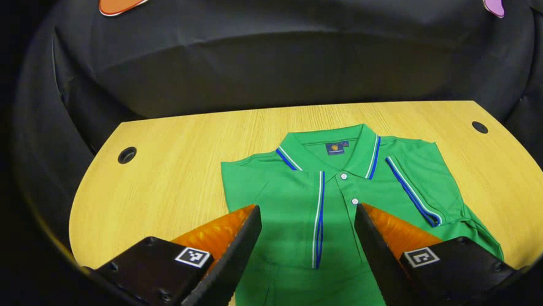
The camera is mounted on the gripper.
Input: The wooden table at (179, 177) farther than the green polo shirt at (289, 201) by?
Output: 2.6 centimetres
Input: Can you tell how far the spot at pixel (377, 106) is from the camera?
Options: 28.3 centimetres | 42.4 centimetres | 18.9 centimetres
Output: 18.9 centimetres
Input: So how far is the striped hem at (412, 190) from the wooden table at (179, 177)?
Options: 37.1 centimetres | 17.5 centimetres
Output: 17.5 centimetres
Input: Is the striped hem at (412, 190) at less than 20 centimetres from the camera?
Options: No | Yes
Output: Yes
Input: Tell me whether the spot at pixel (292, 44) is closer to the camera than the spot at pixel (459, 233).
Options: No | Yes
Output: No
